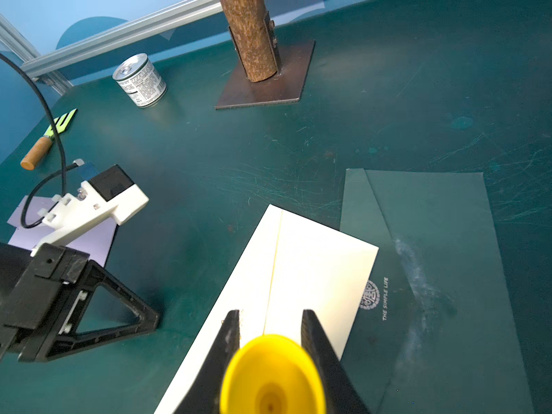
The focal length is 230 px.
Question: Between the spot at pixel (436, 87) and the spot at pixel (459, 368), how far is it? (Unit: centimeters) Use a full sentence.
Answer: The 3D distance between the spot at pixel (459, 368) and the spot at pixel (436, 87) comes to 26.9 cm.

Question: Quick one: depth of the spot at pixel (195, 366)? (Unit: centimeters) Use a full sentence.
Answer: Relative to the camera, the spot at pixel (195, 366) sits at a depth of 20.0 cm.

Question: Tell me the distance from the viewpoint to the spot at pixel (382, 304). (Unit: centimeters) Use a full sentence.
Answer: The z-distance from the camera to the spot at pixel (382, 304) is 18.9 cm.

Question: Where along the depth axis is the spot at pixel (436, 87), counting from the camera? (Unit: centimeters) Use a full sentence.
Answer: The distance from the camera to the spot at pixel (436, 87) comes out to 28.0 cm.

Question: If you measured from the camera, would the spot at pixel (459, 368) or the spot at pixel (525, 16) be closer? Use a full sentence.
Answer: Of the two, the spot at pixel (459, 368) and the spot at pixel (525, 16), the one nearest the camera is the spot at pixel (459, 368).

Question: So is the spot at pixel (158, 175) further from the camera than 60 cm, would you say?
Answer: No

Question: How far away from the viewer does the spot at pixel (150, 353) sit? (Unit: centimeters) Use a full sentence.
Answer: From the lens, the spot at pixel (150, 353) is about 21.5 cm away.

